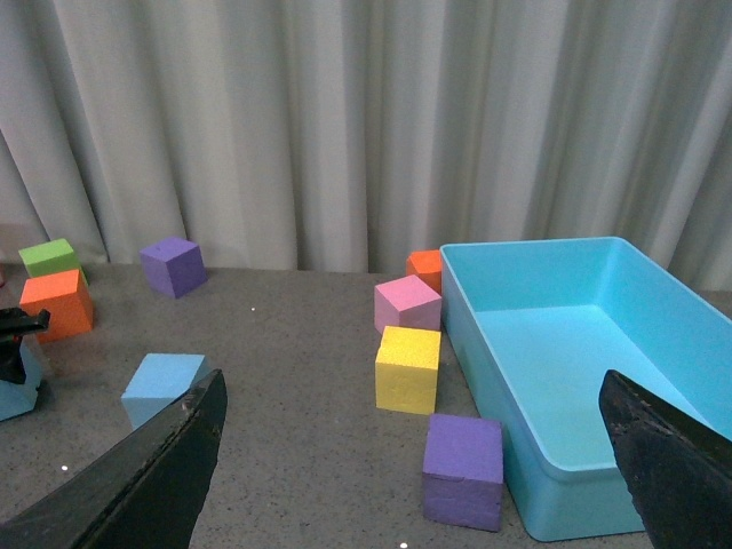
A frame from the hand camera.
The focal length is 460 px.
fingers-to-purple cube at column 463, row 452 vertical offset, gripper frame ... 9 inches down
the purple cube at column 463, row 452 left or right of hand ... right
the purple cube at column 463, row 452 depth from viewpoint ... 14 inches
